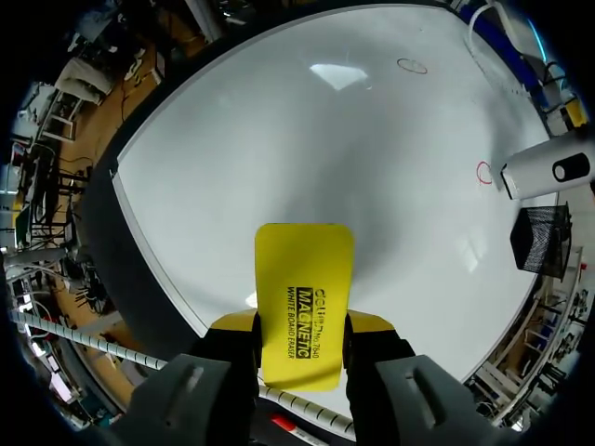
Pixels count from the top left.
* **the whiteboard @ (308, 139) distance to camera:** 6.1 inches.
* **distance camera to the eraser @ (304, 296):** 3.5 inches.
* **pixel (394, 107) depth from viewpoint:** 6.0 inches.
* **lens-to-pixel (284, 114) distance:** 6.1 inches.
* **line length pixel (183, 244) to the eraser @ (304, 296):** 5.3 inches.
* **lens-to-pixel (150, 332) distance:** 6.4 inches.
* **pixel (183, 244) depth from viewpoint:** 6.3 inches.
* **Euclidean distance pixel (150, 332) to the whiteboard @ (308, 139):** 11.2 inches.
